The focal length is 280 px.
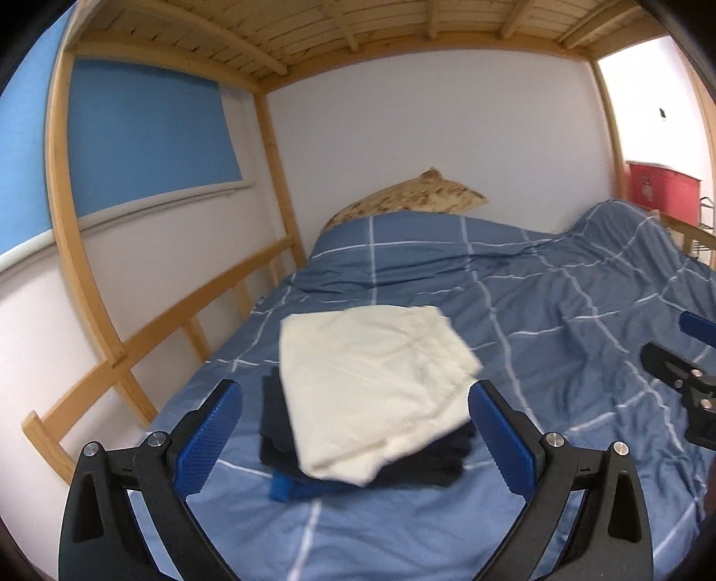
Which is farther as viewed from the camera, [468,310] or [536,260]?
[536,260]

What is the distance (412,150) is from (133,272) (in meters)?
1.199

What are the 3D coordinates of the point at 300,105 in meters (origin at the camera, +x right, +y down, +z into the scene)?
(-0.276, -1.002, 1.101)

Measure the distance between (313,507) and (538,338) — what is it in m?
0.533

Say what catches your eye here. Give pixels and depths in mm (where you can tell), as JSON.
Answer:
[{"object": "blue checked duvet", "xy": [559, 312], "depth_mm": 542}, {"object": "wooden side rail", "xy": [170, 322], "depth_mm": 598}, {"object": "red box", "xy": [662, 188]}, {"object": "folded cream pants", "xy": [371, 380], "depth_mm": 280}, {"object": "tan patterned pillow", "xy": [411, 200], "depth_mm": 915}]

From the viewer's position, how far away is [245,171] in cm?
111.6

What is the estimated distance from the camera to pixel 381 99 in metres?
1.029

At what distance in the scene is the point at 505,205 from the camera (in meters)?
1.113

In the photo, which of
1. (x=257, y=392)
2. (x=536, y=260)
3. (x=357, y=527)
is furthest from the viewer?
(x=536, y=260)

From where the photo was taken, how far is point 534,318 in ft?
1.795

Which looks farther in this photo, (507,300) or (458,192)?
(458,192)

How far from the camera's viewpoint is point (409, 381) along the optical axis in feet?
0.884

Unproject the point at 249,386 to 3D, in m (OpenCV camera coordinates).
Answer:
(-0.229, 0.180, 0.550)

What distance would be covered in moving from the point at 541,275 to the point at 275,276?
1029 mm

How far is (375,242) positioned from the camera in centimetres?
87.1

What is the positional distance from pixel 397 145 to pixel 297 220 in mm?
637

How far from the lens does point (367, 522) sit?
256 millimetres

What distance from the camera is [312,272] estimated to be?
945 millimetres
